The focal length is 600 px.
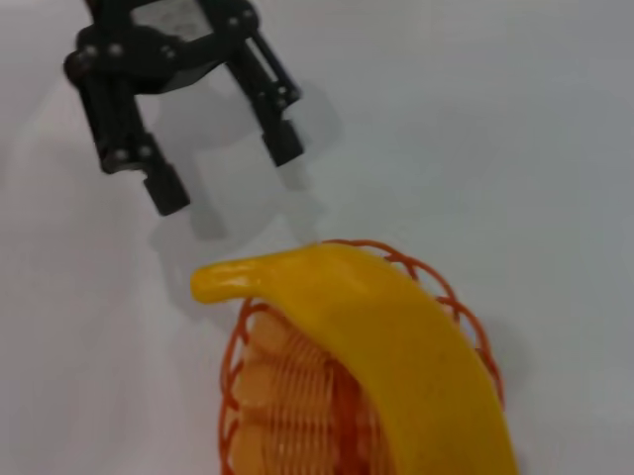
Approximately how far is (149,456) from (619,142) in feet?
1.136

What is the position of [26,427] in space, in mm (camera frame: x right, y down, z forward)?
(-134, 85, 273)

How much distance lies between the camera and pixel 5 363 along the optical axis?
0.284 m

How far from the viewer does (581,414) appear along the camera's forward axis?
0.313 m

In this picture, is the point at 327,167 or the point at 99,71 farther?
the point at 327,167

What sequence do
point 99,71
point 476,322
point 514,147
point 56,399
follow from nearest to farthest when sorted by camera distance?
point 99,71, point 56,399, point 476,322, point 514,147

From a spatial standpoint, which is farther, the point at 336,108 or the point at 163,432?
the point at 336,108

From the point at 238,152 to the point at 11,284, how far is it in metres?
0.139

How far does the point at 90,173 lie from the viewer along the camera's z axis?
1.101ft

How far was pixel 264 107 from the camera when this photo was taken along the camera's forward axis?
10.74 inches

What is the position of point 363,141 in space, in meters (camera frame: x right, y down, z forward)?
(0.025, -0.061, 0.373)

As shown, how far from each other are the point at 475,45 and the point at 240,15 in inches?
8.69

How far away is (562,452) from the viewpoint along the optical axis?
11.92 inches

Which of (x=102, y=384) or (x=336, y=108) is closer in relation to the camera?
(x=102, y=384)

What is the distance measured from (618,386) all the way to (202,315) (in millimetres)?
224

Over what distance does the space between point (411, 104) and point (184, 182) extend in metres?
0.156

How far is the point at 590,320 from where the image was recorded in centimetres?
33.9

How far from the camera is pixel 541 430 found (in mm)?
306

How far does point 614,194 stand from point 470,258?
113mm

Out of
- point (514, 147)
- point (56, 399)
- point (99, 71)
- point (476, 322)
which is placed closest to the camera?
point (99, 71)

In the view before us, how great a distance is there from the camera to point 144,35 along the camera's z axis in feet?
0.785

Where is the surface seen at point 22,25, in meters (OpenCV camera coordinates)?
(-0.187, -0.133, 0.376)

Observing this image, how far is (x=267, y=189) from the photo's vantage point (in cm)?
34.7
